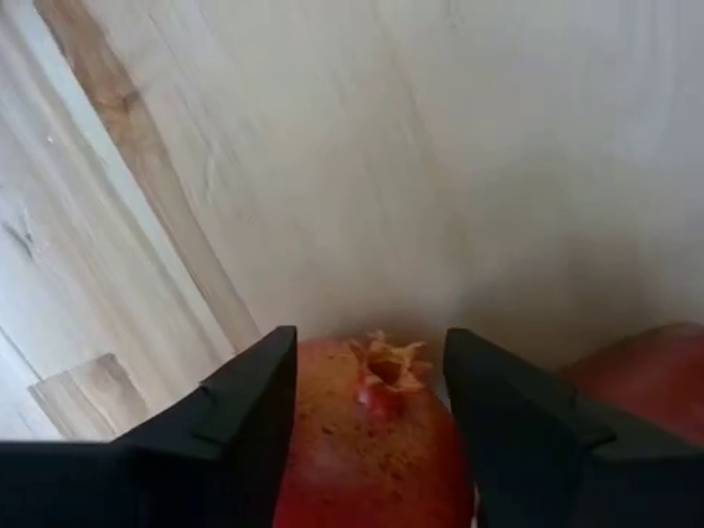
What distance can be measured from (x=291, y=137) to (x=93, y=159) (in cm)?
6.6

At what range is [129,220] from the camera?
0.517ft

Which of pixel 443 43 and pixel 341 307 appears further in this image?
pixel 341 307

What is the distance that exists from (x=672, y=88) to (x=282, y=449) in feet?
0.464

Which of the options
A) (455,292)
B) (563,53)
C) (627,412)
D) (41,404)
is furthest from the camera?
(41,404)

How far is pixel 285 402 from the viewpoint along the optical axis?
0.288ft

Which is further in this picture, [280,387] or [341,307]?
[341,307]

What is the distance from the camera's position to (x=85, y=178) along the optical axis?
15.4 cm

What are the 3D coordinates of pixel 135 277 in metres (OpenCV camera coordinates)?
(-0.077, 0.005, 0.165)

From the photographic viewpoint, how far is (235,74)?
0.460 feet

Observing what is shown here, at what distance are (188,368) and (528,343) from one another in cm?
12.3

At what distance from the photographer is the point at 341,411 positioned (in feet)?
0.347

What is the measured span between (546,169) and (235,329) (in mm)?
116

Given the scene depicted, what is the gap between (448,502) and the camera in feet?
0.347

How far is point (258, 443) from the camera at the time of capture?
0.067 meters

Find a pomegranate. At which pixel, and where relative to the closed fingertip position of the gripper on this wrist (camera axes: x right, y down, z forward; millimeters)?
[368, 439], offset (-3, 18, -6)

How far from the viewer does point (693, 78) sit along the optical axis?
0.134 m

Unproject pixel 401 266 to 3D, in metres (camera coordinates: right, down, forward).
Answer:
(0.016, 0.001, 0.158)
